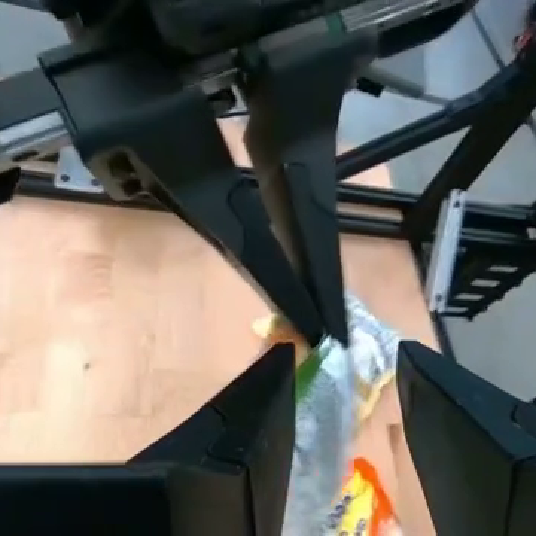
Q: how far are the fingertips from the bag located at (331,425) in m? 0.026 meters
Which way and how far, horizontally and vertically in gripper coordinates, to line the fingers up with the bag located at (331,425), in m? 0.002 meters left, then 0.025 meters down
